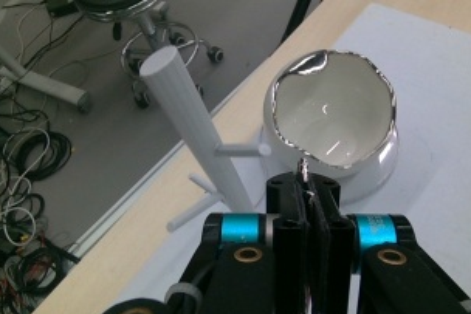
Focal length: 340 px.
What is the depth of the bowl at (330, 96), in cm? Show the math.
Actual span ≈ 13.0 cm
Edges: (265, 114), (394, 114)
Span in the image = 394 - 265 = 129 px
Distance = focal length * actual span / span in the image = 340 * 13.0 / 129 = 34.3 cm
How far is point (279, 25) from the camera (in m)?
1.504
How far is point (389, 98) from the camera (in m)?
0.337
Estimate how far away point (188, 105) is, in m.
0.167
